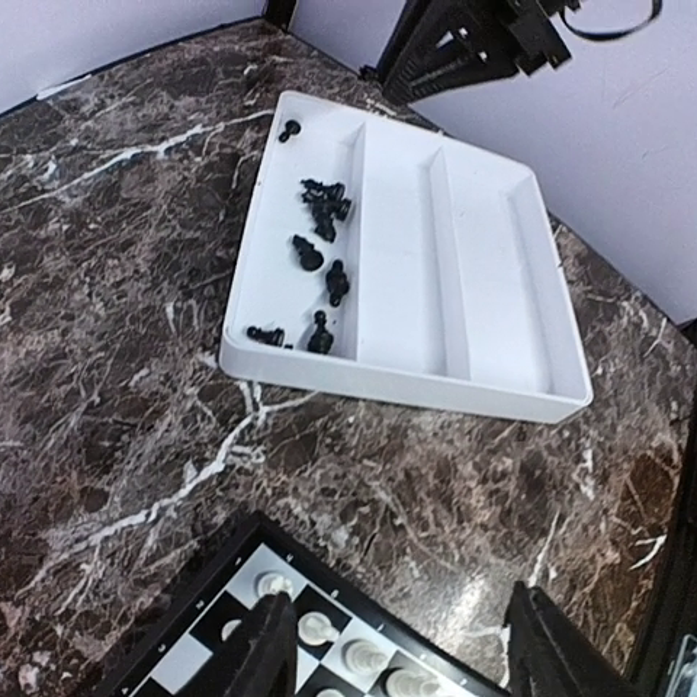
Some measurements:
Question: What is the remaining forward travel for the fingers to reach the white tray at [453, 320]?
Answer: Around 28.7 cm forward.

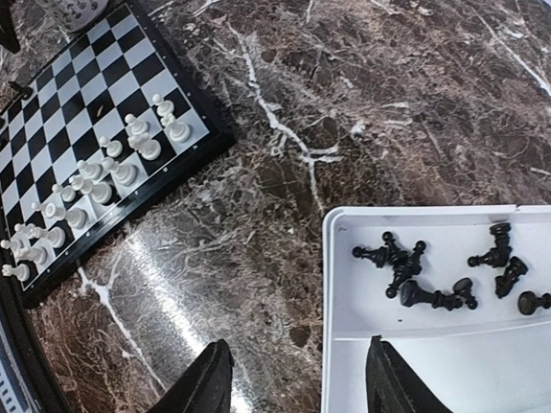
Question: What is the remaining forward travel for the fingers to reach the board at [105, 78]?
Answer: Around 25.8 cm forward.

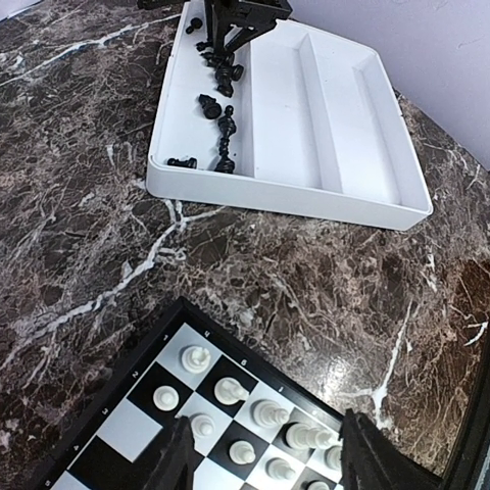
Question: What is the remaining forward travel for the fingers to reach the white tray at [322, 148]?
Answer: Around 28.9 cm forward.

